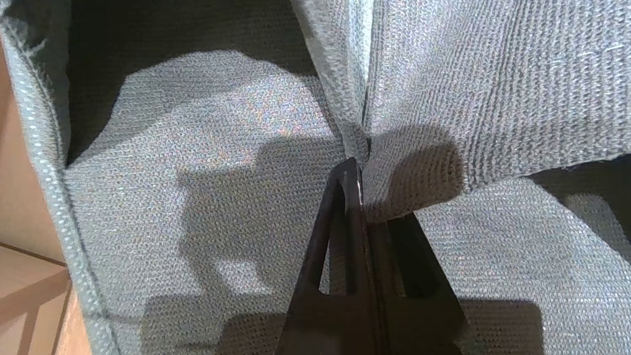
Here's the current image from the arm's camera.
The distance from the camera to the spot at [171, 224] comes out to 16.6cm.
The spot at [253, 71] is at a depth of 17.4cm.
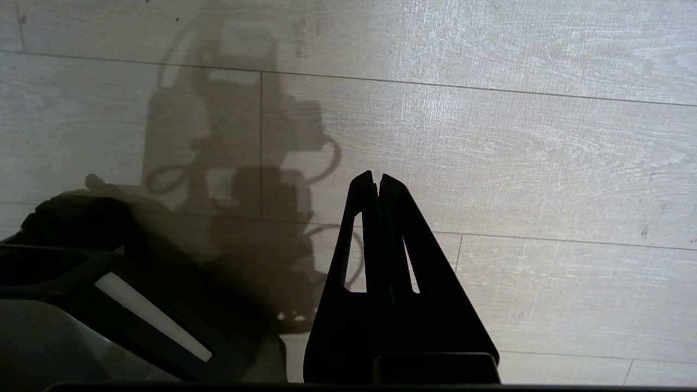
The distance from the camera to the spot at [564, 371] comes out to 56.5cm.
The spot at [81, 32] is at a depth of 41.5cm.
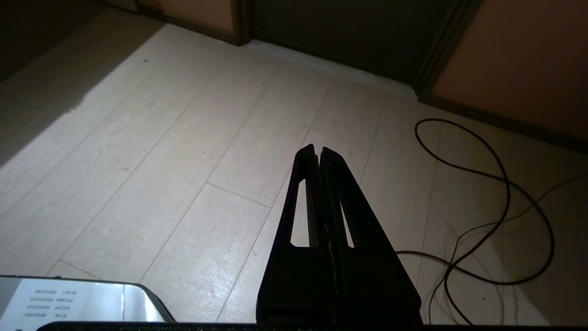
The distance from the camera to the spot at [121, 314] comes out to 41.9cm.
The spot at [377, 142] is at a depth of 95.0cm.
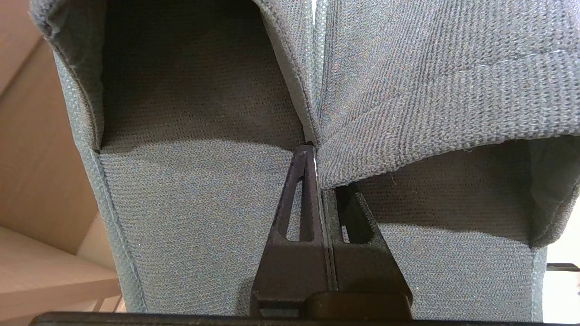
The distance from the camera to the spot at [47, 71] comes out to 68.8cm.
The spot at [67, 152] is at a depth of 67.7cm.
